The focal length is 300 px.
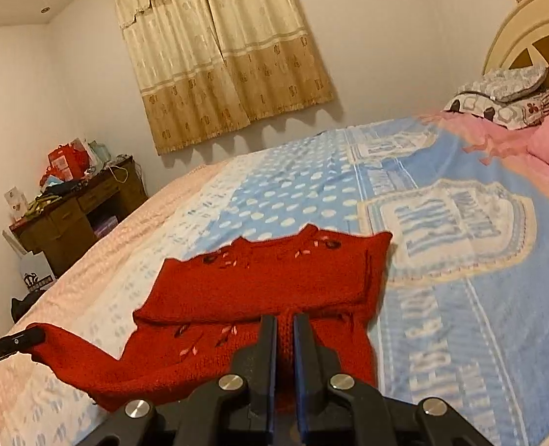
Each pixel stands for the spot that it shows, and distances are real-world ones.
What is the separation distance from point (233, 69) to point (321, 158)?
4.823 feet

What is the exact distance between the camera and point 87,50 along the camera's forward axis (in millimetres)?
2170

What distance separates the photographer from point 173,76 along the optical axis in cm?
217.3

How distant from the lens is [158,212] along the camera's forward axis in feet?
3.429

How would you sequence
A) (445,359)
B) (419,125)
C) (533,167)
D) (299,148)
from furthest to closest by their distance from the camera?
(299,148) > (419,125) > (533,167) > (445,359)

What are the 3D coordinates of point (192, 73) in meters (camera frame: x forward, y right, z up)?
(2.143, -0.658, 1.206)

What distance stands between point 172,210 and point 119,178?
169.3cm

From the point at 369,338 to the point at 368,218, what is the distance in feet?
0.948

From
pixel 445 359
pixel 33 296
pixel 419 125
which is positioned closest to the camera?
pixel 445 359

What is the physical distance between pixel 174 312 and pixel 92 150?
103.82 inches

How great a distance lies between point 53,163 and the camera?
2102 mm

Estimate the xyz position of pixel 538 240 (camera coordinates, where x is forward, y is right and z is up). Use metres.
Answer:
(0.319, 0.390, -0.016)

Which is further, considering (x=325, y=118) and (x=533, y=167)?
(x=325, y=118)

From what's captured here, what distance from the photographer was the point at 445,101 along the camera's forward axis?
1935 millimetres

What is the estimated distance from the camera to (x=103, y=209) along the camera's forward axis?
2355 millimetres

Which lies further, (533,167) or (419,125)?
(419,125)

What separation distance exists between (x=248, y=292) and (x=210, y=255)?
7.64 inches

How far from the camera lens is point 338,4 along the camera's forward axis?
178.3 centimetres

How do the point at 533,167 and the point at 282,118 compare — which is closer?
the point at 533,167

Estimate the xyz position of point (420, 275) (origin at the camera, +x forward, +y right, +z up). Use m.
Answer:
(0.371, 0.199, -0.069)

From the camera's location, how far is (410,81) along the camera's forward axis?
194.1cm

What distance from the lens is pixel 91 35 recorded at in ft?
6.880

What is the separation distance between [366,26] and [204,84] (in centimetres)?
132.4
